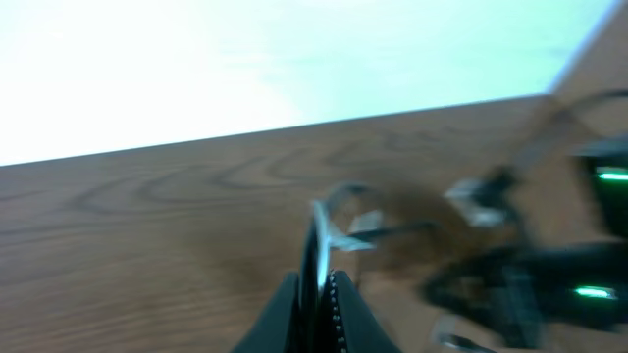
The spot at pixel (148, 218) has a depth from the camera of 45.9 centimeters.
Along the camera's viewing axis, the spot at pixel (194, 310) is 38.8 centimeters out.
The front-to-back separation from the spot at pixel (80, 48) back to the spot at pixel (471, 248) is 10.1 centimeters.
